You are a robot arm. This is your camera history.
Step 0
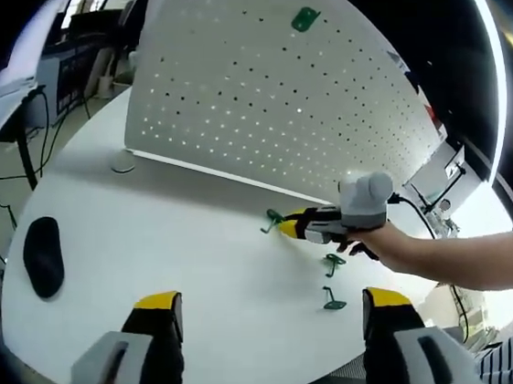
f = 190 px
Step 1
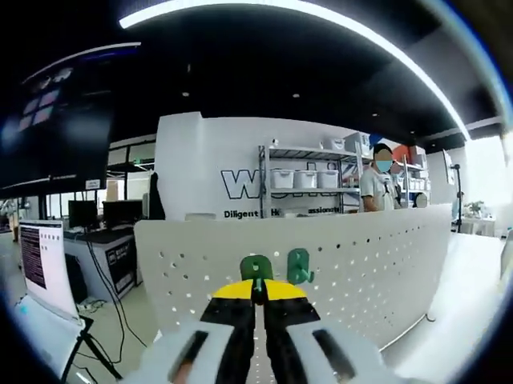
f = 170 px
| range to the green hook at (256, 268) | 4.9 inches. |
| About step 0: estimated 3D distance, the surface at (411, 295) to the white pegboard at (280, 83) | 25.9 inches. |
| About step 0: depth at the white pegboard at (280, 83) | 10.3 inches. |
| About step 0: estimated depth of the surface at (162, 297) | 3.5 inches. |
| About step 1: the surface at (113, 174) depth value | 112.1 inches. |
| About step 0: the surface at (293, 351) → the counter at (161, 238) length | 9.2 inches. |
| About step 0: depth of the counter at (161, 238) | 9.1 inches. |
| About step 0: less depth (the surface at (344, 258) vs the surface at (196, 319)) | The surface at (196, 319). |
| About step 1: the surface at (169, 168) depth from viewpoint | 94.4 inches. |
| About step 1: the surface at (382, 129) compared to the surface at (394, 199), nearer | The surface at (394, 199). |
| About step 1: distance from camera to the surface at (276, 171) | 83.4 inches. |
